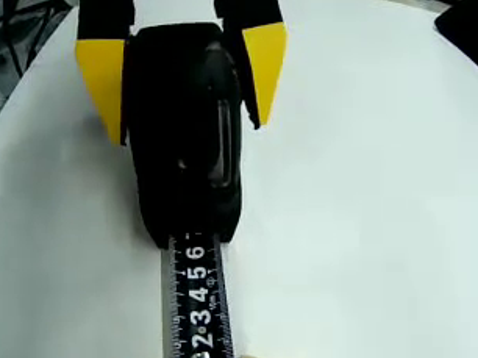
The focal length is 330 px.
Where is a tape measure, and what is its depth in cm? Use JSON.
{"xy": [199, 299], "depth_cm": 13.2}
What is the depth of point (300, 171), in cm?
18.5
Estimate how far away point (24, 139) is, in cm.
21.5
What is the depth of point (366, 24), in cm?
33.7
